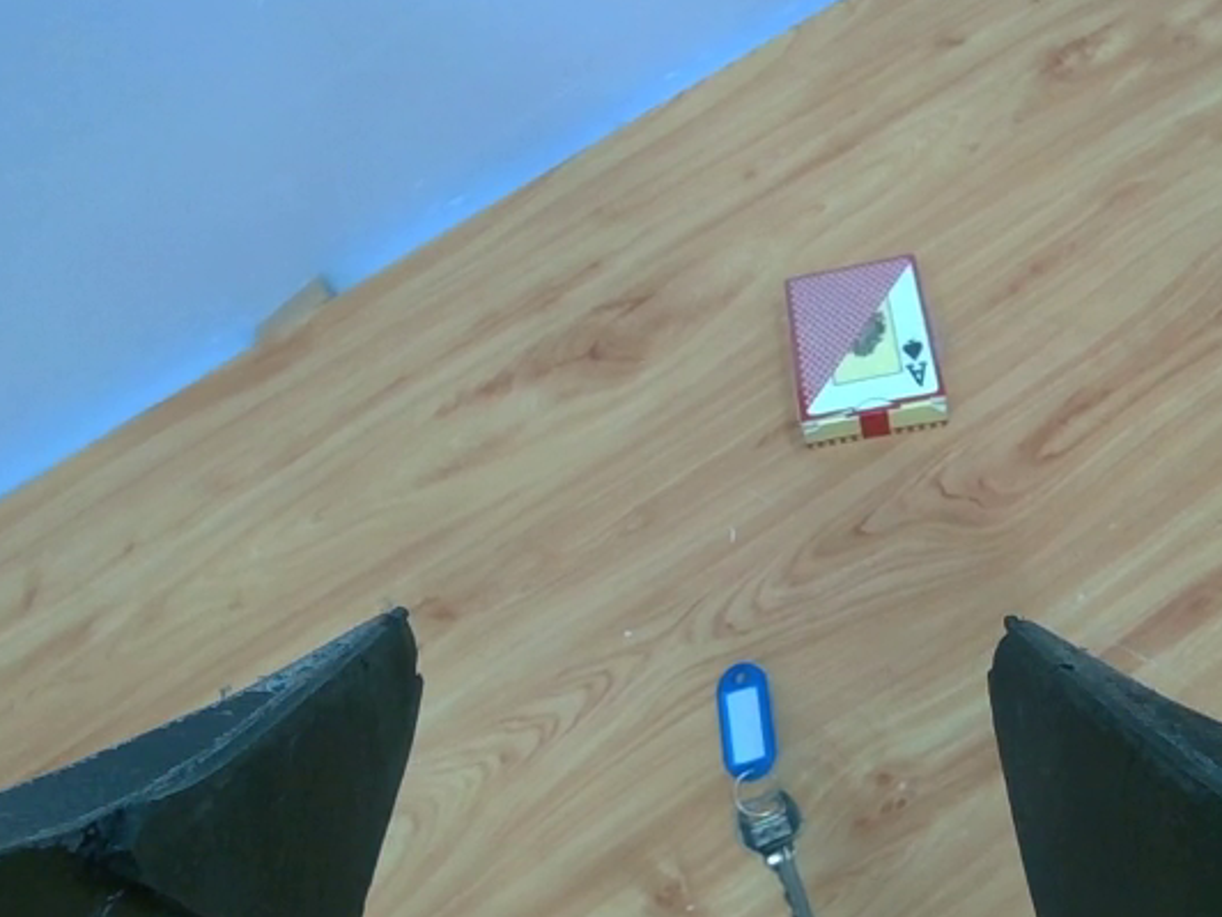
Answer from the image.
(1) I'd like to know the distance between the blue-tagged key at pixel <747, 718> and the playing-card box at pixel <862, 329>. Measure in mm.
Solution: 191 mm
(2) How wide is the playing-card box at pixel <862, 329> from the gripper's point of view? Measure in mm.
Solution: 64 mm
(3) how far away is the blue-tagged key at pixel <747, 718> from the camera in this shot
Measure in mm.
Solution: 399 mm
